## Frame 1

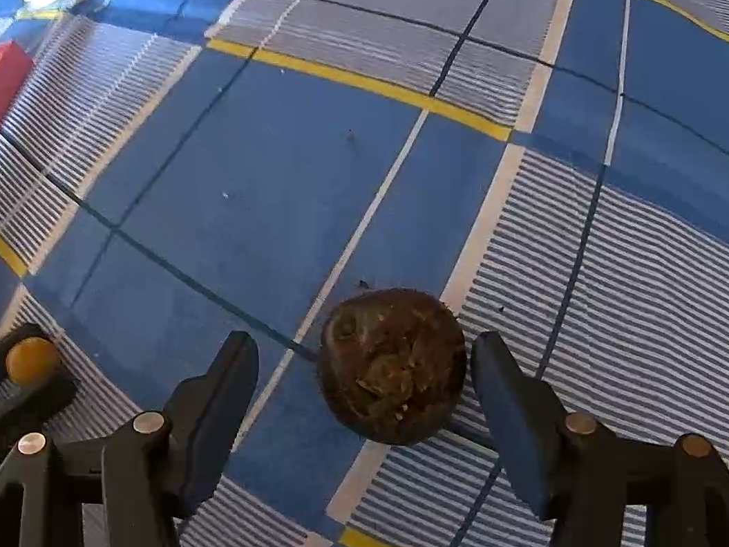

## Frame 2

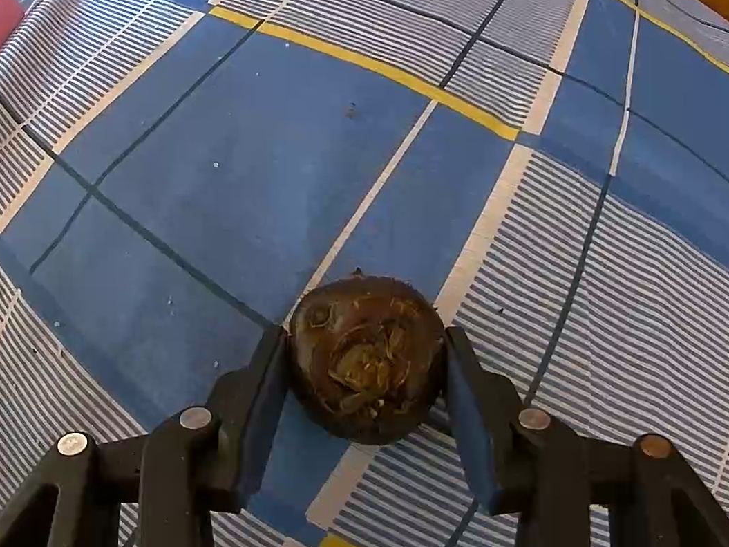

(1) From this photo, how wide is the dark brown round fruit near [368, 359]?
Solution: 39 millimeters.
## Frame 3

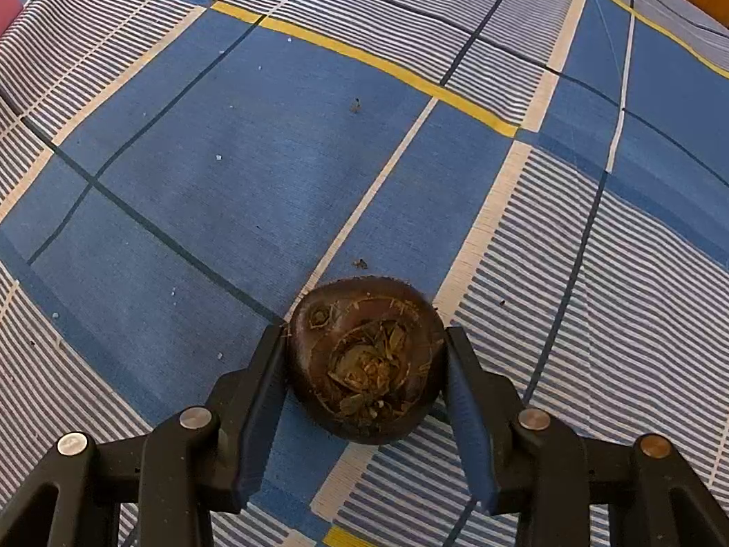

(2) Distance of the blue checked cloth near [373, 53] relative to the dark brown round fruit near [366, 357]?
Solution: 133 millimeters.
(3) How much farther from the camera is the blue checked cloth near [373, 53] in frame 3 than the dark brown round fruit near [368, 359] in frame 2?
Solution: 77 millimeters.
